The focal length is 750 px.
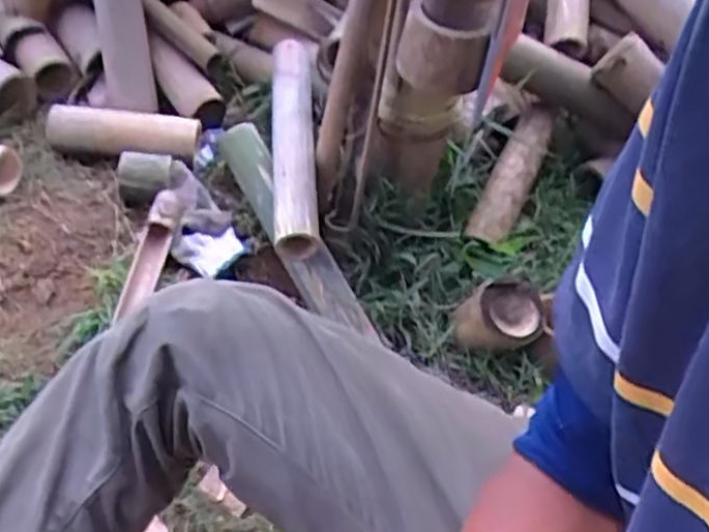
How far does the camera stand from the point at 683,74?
25.7 centimetres

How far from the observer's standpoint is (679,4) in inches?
45.00

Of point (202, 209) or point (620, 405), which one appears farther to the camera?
point (202, 209)

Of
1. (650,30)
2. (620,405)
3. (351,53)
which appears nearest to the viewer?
(620,405)

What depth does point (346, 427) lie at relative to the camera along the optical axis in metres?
0.51

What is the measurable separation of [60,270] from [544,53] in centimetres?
76.3

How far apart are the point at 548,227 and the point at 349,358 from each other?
59.5 centimetres

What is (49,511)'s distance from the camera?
1.655ft

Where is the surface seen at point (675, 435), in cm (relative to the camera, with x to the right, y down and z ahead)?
(12.4, 6.5, 29.8)

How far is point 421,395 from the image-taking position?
1.794 ft

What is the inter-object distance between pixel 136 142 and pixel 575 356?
0.82m

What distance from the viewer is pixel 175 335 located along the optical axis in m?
0.51

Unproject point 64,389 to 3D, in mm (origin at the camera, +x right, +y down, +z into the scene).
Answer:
(-213, 91, 537)

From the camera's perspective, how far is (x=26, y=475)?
1.679 ft

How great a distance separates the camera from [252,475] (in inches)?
19.30

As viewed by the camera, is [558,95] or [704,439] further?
[558,95]

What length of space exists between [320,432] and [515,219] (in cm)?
62.9

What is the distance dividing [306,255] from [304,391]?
0.36 m

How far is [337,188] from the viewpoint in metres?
0.95

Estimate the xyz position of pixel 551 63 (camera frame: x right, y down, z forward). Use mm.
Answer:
(300, -310, 1168)

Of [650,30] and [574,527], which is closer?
[574,527]

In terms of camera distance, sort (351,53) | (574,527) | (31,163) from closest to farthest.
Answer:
(574,527)
(351,53)
(31,163)

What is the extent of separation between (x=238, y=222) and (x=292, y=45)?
0.28 metres
